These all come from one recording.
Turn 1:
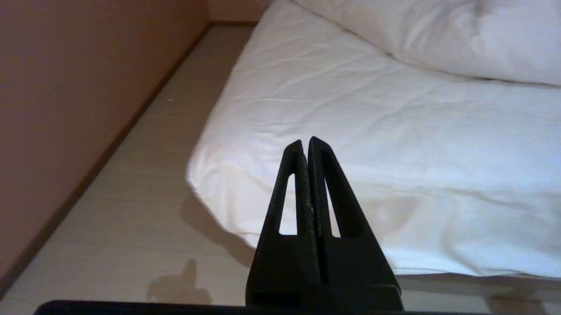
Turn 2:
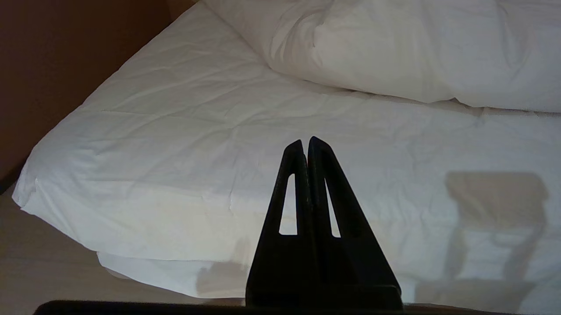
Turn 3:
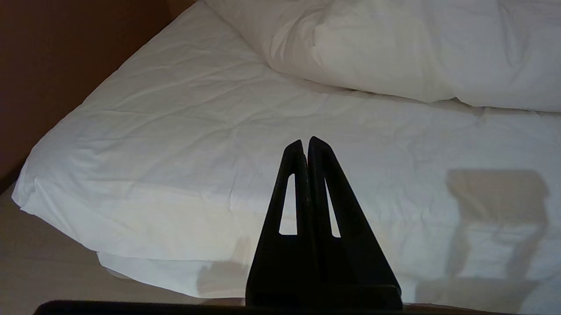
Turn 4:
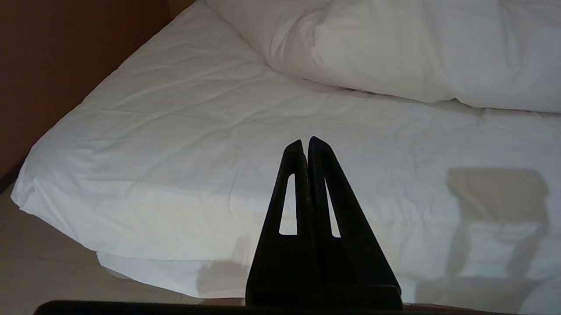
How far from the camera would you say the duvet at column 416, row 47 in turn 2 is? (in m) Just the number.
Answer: 0.478
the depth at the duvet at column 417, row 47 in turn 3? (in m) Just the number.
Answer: 0.476
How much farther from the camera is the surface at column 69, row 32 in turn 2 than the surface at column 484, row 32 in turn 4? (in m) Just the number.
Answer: 0.966
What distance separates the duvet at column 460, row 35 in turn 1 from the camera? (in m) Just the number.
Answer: 0.564
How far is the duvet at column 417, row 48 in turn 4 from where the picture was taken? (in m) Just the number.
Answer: 0.476
